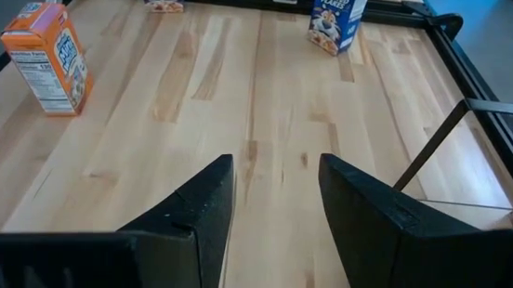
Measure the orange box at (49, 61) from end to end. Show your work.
Real size ≈ 13.4 cm
Edges: (25, 6), (72, 114)
Size in pixels = √((72 - 25)² + (114 - 6)²) = 118 px
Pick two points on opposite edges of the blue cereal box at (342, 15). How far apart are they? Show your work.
Real size ≈ 8.0 cm
Edges: (314, 5), (359, 21)
Size in pixels = √((359 - 314)² + (21 - 5)²) = 48 px
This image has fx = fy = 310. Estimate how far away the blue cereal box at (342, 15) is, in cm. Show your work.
Depth = focal length × real size / size in pixels = 310 × 8.0 / 48 = 51.7 cm
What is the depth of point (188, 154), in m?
0.374
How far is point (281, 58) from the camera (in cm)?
52.5
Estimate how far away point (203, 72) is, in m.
0.483
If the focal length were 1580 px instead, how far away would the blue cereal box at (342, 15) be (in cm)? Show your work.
Depth = focal length × real size / size in pixels = 1580 × 8.0 / 48 = 263.3 cm
